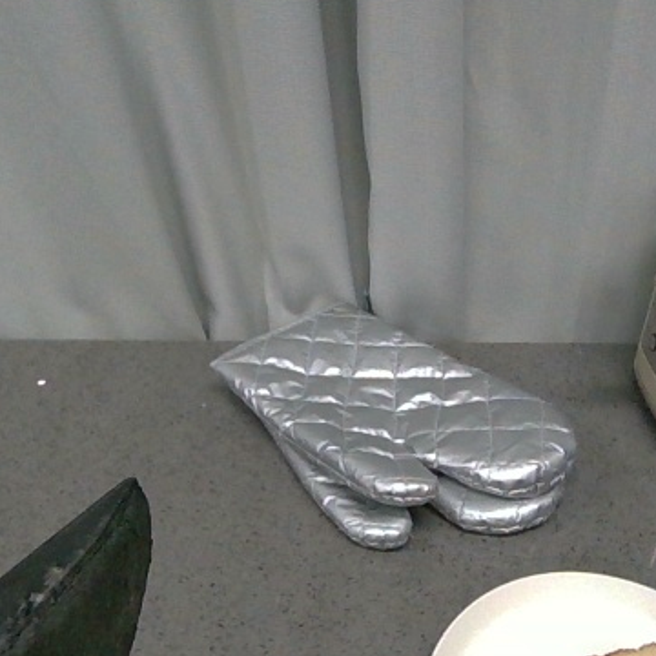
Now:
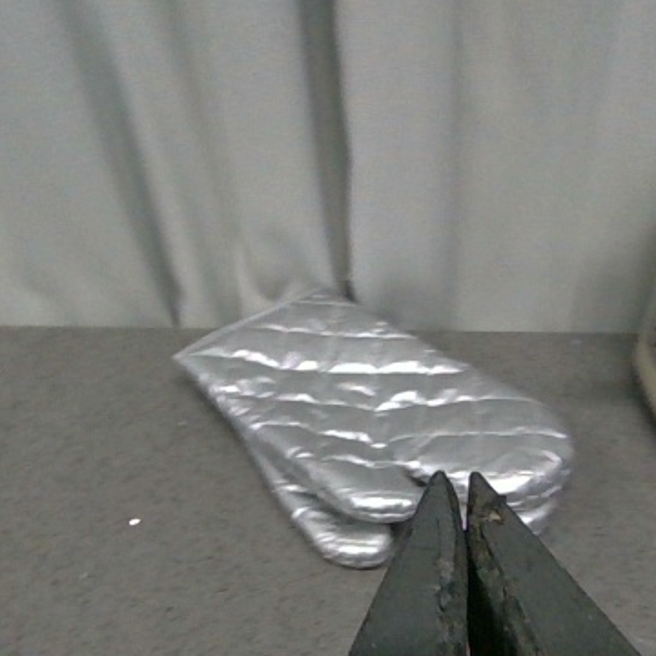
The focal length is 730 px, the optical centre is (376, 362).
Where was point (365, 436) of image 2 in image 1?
[386, 433]
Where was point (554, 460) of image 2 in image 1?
[559, 450]
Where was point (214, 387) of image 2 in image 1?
[247, 390]
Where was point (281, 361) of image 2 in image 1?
[308, 368]
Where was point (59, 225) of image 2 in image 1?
[104, 245]
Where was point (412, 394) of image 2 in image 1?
[429, 396]
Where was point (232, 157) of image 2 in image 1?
[263, 182]
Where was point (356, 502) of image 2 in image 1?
[380, 487]
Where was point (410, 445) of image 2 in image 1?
[428, 440]
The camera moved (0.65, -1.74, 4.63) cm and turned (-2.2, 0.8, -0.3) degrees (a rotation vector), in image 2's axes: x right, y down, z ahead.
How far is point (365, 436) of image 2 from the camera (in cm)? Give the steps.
Match in image 1: (386, 433)
Lens distortion: small
Corrected for the turn = (386, 433) rotated by (2.2, -0.8, 0.3) degrees = (375, 405)
Disparity in y = 405 − 436 = -31 px
Pixels from centre = 405 − 362 = 43 px
Depth = (focal length × move down − pixels from centre × move ahead) ÷ disparity = (730 × (-1.74) − 43 × 4.63) ÷ (-31) = (-1270.2 − 199.09) ÷ (-31) = -1469.29 ÷ (-31) = 47.4 cm
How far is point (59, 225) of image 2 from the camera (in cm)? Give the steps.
Match in image 1: (104, 245)
Lens distortion: small
Corrected for the turn = (104, 245) rotated by (2.2, -0.8, 0.3) degrees = (91, 214)
Disparity in x = 91 − 59 = 32 px
Pixels from centre = 91 − 376 = -285 px
Depth = (focal length × move right − pixels from centre × move ahead) ÷ disparity = (730 × 0.65 − (-285) × 4.63) ÷ 32 = (474.5 − (-1319.55)) ÷ 32 = 1794.05 ÷ 32 = 56.1 cm
